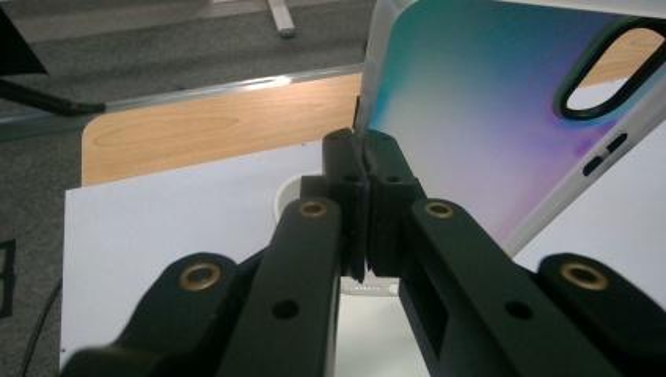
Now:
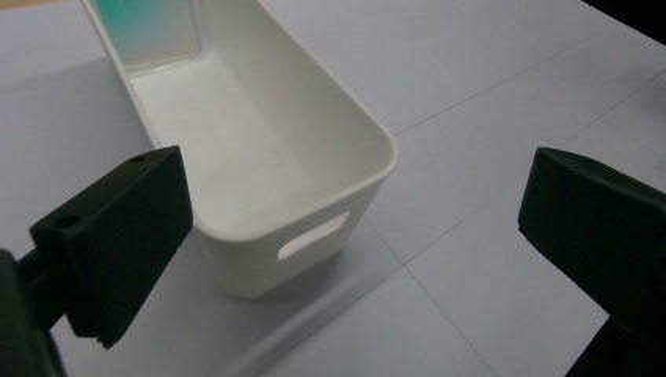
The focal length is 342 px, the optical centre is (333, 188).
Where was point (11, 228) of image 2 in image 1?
out of view
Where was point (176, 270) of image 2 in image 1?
out of view
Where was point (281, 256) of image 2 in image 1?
out of view
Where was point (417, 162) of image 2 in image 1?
out of view
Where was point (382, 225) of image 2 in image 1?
out of view
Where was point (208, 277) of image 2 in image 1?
out of view
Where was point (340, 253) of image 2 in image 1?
out of view
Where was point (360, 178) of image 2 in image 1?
out of view
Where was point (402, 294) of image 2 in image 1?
out of view
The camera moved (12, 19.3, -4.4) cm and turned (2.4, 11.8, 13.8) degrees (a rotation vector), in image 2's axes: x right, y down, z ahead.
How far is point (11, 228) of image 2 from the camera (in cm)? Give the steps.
In image 1: out of view, so can't triangulate
Estimated depth ≈ 20.3 cm
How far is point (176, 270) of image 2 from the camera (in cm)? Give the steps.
In image 1: out of view, so can't triangulate
Estimated depth ≈ 20.5 cm
